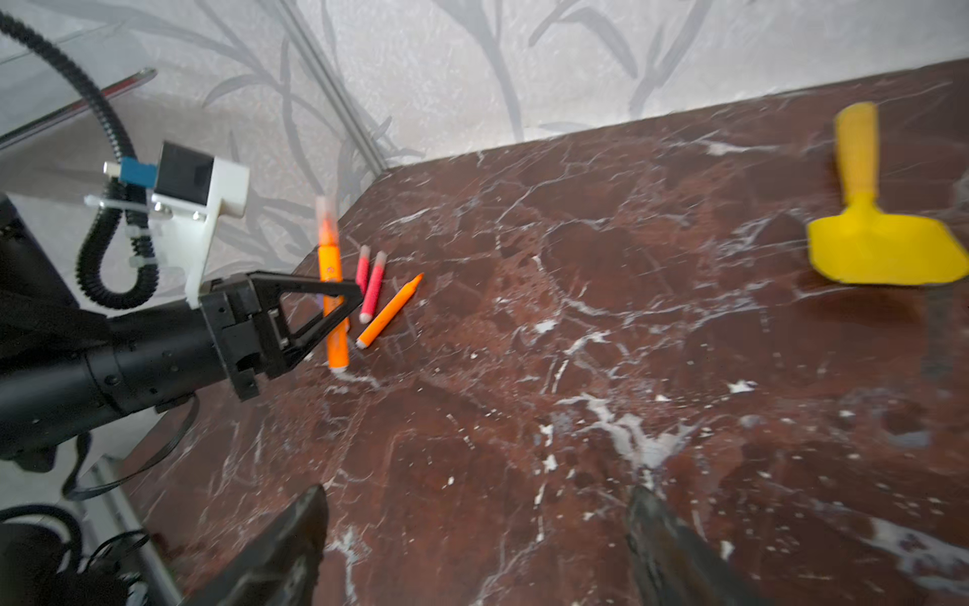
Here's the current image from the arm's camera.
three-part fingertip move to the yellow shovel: 30.0 cm right / 1.0 cm up / 18.1 cm forward
